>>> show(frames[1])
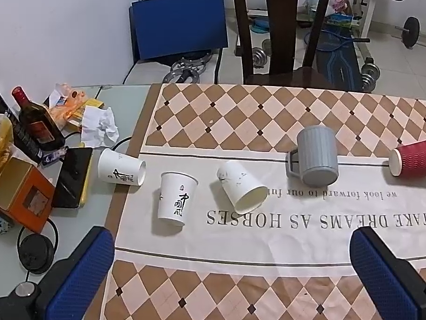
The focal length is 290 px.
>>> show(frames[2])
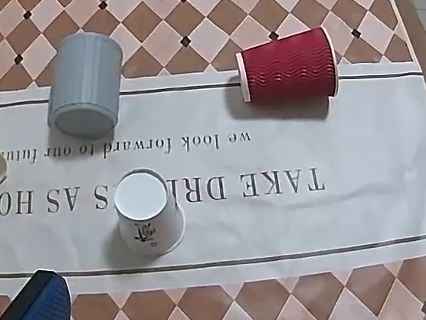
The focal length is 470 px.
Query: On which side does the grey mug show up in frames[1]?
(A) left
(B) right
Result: B
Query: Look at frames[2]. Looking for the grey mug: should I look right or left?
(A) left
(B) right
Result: A
